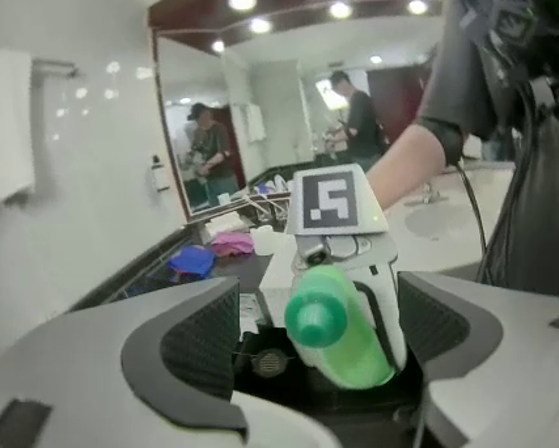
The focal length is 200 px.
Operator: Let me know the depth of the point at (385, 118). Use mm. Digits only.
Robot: 1847
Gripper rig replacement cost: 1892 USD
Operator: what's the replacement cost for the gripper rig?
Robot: The gripper rig replacement cost is 1892 USD.
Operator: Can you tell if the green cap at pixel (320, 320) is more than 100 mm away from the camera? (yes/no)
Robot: No.
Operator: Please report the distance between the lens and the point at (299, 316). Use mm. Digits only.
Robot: 87
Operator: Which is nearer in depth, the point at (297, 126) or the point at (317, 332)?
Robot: point at (317, 332)
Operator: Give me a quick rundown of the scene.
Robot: It's a bathroom-like space with a counter, a sink and large mirrors under round ceiling lights. A gripper's dark jaws are around a green bottle-like object, with a black-and-white square marker on a white device behind it. Someone in dark clothing stands at the right and is reflected in the mirrors.
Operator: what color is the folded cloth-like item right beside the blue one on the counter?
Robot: It's pink.
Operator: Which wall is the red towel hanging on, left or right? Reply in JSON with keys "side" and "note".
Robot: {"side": "left", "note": "The towel hanging there is white, not red."}
